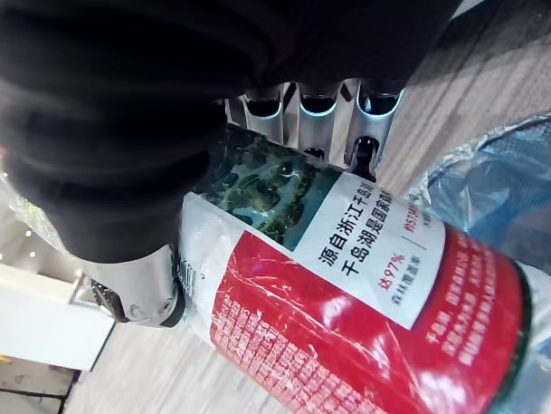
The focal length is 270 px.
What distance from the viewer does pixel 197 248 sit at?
0.09m

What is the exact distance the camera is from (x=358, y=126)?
0.12 m

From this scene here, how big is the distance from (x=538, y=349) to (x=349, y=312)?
0.144 feet

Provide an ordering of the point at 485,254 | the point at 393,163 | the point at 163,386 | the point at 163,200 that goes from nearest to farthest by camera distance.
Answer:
1. the point at 163,200
2. the point at 485,254
3. the point at 393,163
4. the point at 163,386

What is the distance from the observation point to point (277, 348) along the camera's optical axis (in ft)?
0.25

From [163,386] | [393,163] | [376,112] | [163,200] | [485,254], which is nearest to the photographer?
[163,200]

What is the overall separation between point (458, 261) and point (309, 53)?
67mm

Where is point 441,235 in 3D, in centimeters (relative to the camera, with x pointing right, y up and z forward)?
(5.0, -0.9, 8.3)

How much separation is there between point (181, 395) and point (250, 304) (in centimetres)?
108.6

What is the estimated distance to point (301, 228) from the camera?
0.08 meters

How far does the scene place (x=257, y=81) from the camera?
0.201 ft

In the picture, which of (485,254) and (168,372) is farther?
(168,372)

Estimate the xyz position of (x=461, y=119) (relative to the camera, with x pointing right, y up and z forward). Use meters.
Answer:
(0.367, 0.172, 0.551)

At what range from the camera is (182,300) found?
9.6 cm

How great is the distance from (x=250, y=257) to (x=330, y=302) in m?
0.03

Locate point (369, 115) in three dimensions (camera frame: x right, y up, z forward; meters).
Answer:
(0.039, 0.038, 0.116)

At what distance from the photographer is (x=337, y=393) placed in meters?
0.07

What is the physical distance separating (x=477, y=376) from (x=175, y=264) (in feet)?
0.29

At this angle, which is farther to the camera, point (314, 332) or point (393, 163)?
point (393, 163)

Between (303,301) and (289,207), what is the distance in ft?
0.09

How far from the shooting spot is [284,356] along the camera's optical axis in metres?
0.08

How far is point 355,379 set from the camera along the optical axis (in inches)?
2.74

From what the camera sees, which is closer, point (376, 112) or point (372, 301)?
point (372, 301)
